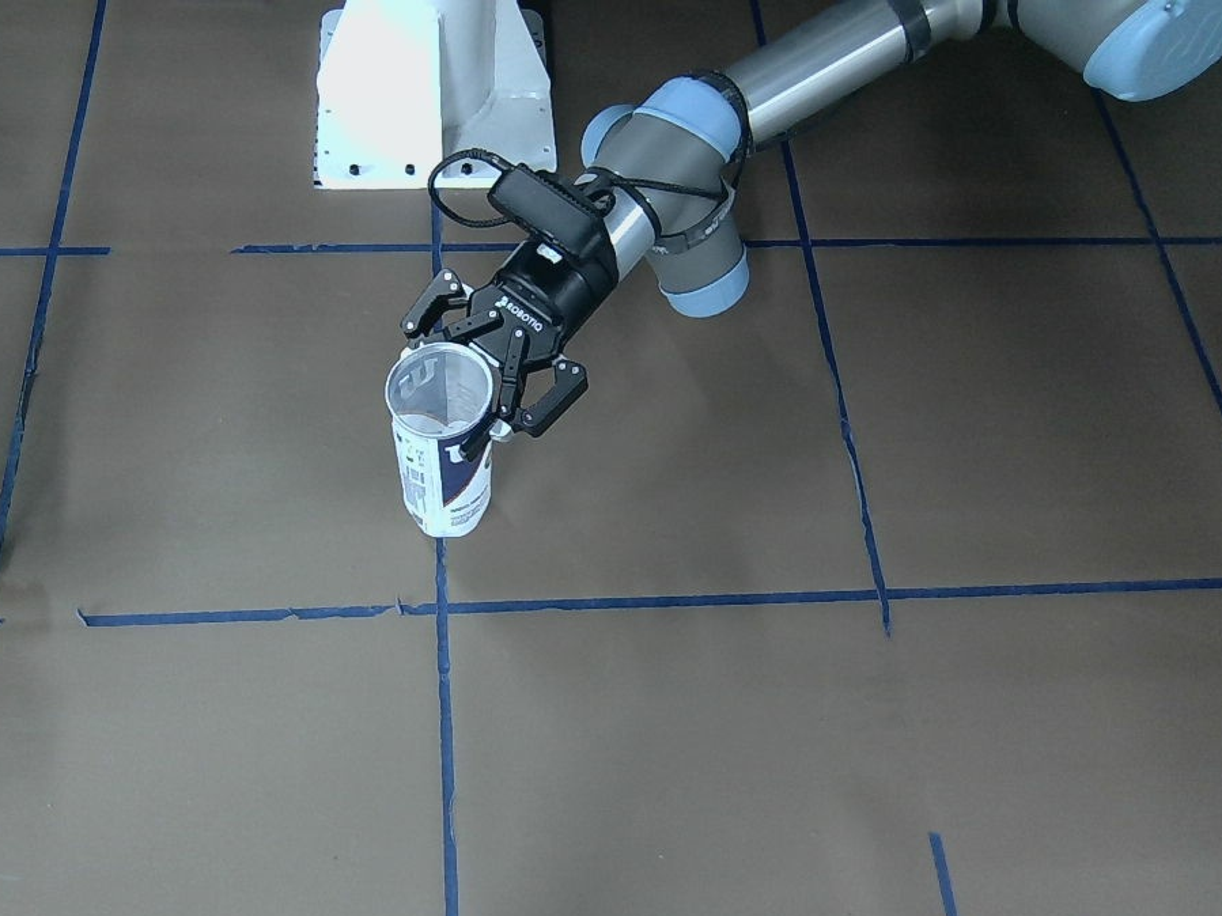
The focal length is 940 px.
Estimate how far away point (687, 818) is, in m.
0.771
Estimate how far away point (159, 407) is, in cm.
90.7
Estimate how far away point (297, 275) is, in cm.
97.3
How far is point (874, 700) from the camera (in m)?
0.817
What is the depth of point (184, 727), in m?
0.784
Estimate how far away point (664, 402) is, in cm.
92.9
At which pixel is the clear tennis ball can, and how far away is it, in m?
(438, 392), 0.741 m
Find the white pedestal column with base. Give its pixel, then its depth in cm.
(405, 87), 100.4 cm
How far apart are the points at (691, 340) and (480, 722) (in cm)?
44.4
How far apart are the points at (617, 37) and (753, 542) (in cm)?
65.7
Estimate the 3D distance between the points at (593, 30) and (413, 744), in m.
0.864
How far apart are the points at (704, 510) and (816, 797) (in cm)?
26.9
